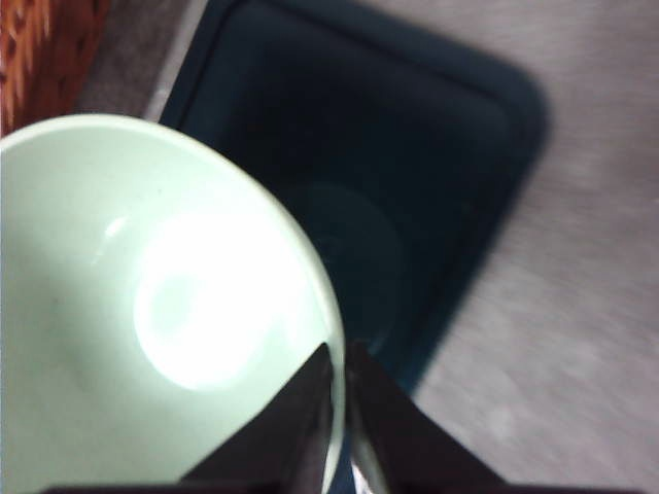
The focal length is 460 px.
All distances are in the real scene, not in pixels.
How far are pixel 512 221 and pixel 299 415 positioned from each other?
139 millimetres

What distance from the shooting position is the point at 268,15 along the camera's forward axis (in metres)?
0.206

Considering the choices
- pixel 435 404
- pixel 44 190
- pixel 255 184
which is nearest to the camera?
pixel 255 184

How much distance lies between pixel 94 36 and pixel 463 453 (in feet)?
0.782

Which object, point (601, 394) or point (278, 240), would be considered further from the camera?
point (601, 394)

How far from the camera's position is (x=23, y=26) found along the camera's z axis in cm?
18.4

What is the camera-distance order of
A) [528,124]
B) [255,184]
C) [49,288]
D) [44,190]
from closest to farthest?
1. [255,184]
2. [44,190]
3. [49,288]
4. [528,124]

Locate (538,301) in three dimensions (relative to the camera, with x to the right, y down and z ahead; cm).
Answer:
(8.2, 2.3, 19.2)

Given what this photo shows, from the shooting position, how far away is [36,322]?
0.159m

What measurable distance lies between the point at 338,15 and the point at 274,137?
0.057 m

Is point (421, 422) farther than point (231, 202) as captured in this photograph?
No

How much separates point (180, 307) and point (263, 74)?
0.108m

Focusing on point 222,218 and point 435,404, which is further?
point 435,404

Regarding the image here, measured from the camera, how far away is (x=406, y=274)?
199 mm

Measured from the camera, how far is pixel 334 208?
204 millimetres

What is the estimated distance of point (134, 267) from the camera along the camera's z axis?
0.170 meters

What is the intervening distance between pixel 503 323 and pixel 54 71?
0.730ft

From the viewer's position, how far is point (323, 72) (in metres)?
0.202

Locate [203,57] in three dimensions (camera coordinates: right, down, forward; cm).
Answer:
(-6.1, -8.6, 21.3)

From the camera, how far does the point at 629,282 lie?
18.5cm

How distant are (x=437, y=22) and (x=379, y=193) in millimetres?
74

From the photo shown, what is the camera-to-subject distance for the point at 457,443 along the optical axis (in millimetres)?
77

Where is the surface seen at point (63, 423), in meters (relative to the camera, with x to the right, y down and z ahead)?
(-0.093, 0.060, 0.158)
